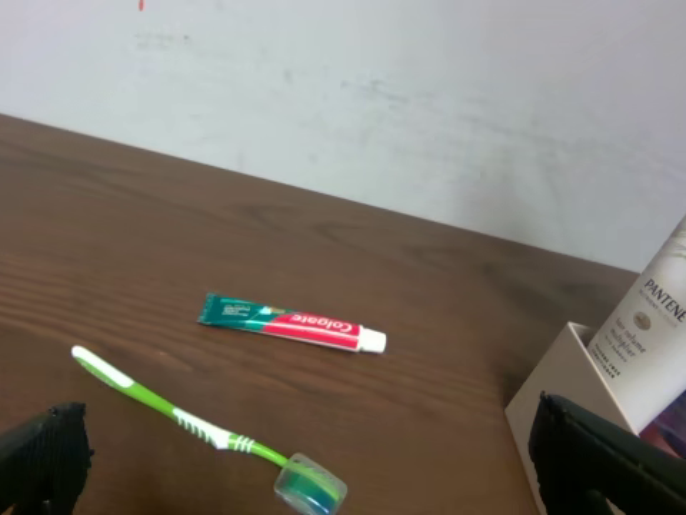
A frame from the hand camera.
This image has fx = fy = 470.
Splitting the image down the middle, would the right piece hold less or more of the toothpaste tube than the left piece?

Less.

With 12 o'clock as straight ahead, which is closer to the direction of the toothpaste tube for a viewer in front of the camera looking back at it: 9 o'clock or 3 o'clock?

3 o'clock.

